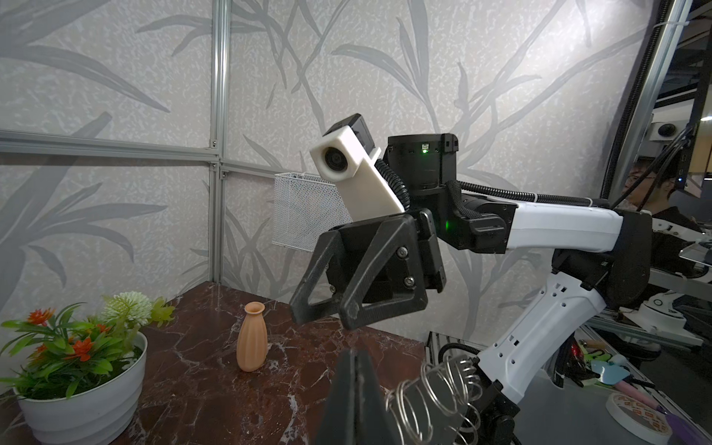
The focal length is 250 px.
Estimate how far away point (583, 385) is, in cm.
61.6
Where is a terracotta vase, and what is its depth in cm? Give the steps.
Pixel: (253, 331)
Edges: (238, 336), (266, 336)
Size in the image = 266 - 238 = 28 px
Actual size ≈ 5.5 cm
Depth = focal length × actual size / size in the image = 250 × 5.5 / 28 = 49.1 cm
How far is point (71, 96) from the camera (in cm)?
45.0
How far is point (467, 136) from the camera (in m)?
0.632
